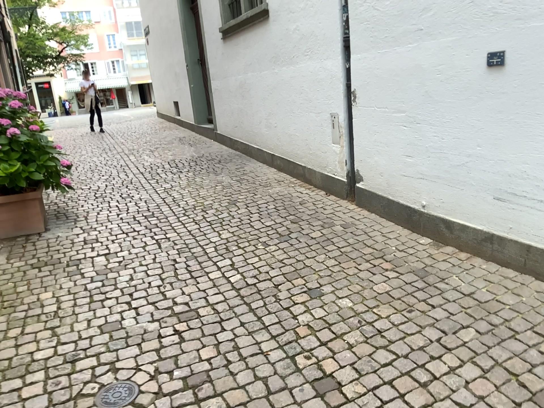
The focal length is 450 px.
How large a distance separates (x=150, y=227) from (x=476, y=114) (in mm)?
2833

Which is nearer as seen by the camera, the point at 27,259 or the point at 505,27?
the point at 505,27

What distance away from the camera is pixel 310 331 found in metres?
2.37

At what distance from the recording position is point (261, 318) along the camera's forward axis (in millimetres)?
2547

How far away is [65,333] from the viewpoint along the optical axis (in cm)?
252

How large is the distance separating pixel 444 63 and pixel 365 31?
0.88m

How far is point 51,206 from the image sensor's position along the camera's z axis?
16.2ft

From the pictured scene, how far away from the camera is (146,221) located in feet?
14.2

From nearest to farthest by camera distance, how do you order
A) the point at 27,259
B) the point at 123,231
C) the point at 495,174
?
the point at 495,174
the point at 27,259
the point at 123,231

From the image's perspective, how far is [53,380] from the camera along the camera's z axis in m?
2.14

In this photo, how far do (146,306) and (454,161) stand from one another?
216 cm

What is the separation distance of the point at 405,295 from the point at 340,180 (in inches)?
74.9

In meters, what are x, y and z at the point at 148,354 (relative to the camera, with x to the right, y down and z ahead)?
(-0.60, 0.77, 2.29)

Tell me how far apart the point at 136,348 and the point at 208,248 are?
1.31 meters

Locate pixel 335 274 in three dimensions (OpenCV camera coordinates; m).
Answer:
(0.44, 0.45, 2.93)

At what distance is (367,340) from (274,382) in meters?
0.52

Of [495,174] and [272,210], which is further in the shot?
[272,210]

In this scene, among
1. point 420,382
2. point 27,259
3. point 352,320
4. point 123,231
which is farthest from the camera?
point 123,231

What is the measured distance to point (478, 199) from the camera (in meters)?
2.81

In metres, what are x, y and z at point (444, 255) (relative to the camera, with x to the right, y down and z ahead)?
(1.17, 0.33, 2.97)

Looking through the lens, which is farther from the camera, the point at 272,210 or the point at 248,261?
the point at 272,210

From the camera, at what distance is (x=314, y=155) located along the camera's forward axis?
15.5ft

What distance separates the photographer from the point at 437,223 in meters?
3.15
